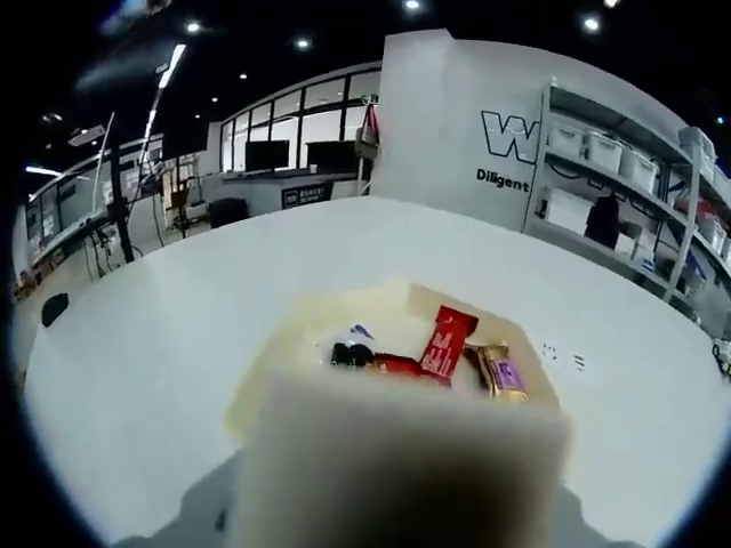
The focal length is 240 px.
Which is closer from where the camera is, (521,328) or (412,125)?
(521,328)

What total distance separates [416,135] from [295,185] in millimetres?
1262

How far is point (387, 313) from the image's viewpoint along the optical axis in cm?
21.7

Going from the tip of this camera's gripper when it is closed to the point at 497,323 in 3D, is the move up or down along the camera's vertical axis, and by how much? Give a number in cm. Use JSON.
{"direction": "up", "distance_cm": 2.4}

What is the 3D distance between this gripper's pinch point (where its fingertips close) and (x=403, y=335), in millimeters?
75

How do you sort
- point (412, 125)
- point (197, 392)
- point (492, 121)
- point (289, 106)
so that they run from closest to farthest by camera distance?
1. point (197, 392)
2. point (492, 121)
3. point (412, 125)
4. point (289, 106)

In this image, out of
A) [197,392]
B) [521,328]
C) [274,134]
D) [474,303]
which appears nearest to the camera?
[197,392]

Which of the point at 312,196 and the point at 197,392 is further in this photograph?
the point at 312,196

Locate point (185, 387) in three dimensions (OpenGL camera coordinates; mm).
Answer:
(-149, -77, -130)

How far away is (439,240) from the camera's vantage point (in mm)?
479

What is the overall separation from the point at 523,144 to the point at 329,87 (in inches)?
114.70

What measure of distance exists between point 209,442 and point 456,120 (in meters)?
2.545

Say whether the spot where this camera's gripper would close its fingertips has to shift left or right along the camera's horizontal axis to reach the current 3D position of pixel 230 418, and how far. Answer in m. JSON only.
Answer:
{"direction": "left", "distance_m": 0.109}

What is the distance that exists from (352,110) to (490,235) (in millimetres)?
3276

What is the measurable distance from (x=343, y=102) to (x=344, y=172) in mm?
1680

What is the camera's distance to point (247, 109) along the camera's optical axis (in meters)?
3.542

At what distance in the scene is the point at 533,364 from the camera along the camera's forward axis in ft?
0.471

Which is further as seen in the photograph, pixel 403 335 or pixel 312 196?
pixel 312 196

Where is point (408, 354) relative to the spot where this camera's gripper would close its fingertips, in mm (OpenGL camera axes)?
(12, 4, -52)

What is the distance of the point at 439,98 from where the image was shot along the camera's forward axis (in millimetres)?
1728

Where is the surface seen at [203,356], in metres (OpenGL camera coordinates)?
(-0.149, -0.059, -0.161)

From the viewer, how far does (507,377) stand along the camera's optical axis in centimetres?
14.1

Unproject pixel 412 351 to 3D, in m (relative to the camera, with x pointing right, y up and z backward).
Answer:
(0.028, -0.050, -0.184)

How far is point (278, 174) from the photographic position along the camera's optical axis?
1.930 metres

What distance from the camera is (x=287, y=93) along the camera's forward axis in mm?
2990

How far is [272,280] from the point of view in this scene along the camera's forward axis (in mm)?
283

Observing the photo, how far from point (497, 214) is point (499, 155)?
1.878 feet
